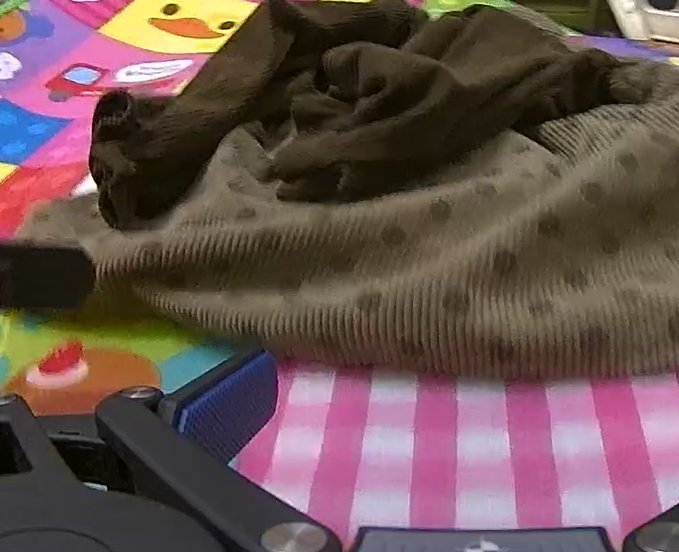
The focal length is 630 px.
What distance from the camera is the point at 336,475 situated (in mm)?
198

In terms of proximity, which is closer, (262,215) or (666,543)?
(666,543)

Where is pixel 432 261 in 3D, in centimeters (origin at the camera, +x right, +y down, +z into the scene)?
(3.4, -0.5, 22.9)

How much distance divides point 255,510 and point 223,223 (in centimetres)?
21.0

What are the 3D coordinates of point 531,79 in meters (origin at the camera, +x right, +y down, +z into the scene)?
(0.110, -0.115, 0.345)

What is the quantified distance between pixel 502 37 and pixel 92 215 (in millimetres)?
308

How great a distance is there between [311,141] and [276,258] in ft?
0.30

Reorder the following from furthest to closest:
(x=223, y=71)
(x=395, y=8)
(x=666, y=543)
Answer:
(x=395, y=8), (x=223, y=71), (x=666, y=543)

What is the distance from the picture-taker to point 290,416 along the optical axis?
0.23 meters

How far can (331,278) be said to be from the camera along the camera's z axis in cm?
26.0

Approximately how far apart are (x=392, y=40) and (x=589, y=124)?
8.27 inches

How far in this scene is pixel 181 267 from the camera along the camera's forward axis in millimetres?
264

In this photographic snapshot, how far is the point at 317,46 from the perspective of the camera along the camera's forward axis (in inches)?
16.79

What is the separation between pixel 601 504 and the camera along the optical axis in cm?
16.7

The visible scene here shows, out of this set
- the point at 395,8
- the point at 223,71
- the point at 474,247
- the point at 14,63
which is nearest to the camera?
the point at 474,247

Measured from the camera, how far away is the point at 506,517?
0.17 meters

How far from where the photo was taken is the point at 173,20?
76.6 centimetres

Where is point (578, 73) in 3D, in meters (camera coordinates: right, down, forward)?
(0.141, -0.121, 0.346)

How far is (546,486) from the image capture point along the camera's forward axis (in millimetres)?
178

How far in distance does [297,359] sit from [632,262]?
137 millimetres

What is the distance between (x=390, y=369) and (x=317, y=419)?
0.111 ft

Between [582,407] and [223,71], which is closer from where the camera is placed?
[582,407]

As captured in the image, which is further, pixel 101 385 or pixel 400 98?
pixel 400 98
